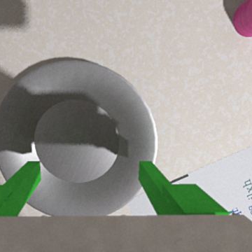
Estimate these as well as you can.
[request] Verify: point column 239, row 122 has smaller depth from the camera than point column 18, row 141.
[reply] no
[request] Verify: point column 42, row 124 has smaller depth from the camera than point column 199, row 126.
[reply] yes
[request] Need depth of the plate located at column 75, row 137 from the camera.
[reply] 18.2 cm
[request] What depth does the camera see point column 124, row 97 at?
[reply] 17.2 cm
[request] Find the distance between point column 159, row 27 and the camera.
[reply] 18.0 cm
